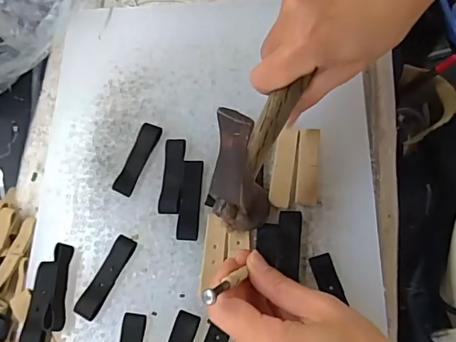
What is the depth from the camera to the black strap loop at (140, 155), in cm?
36.3
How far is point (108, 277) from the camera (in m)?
0.327
